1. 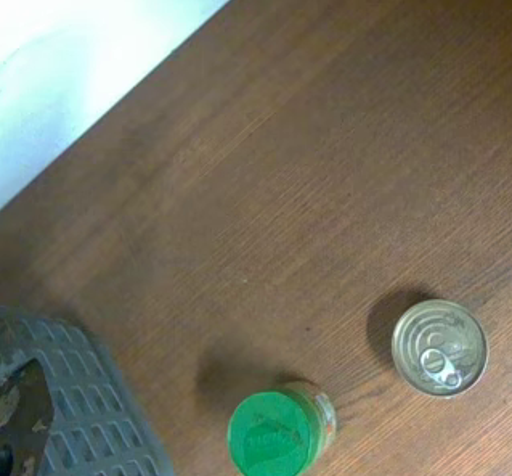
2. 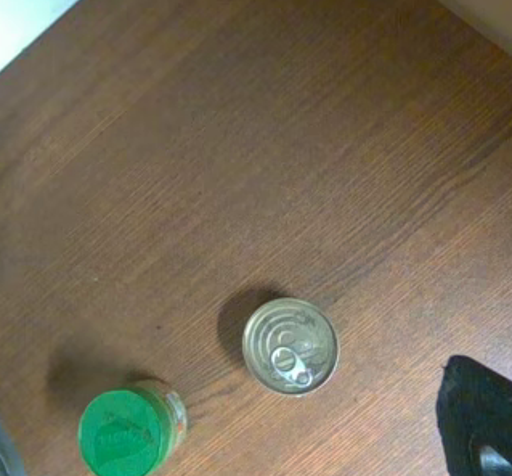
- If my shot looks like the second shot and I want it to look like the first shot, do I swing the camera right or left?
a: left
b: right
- a: left
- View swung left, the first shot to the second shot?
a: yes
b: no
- b: no
